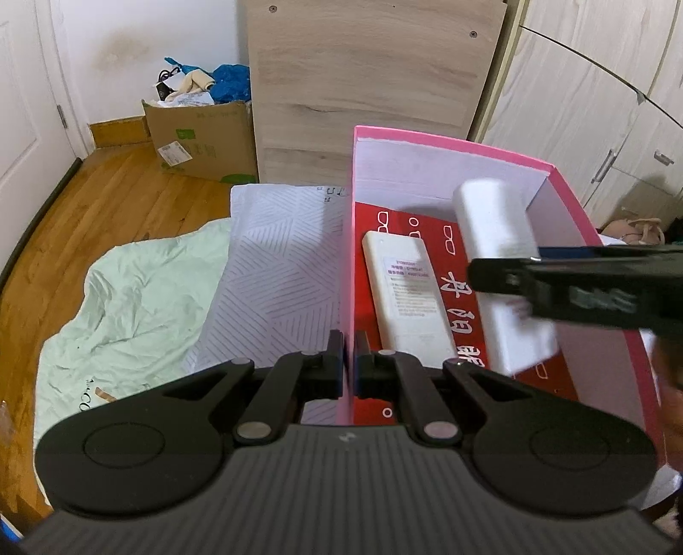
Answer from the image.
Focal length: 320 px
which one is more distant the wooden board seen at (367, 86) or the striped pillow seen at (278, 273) The wooden board
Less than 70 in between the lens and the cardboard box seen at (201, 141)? Yes
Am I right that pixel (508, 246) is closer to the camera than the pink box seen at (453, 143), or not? Yes
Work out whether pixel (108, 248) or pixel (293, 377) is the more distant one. Pixel (108, 248)
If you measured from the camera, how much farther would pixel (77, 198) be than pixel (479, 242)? 25.1 in
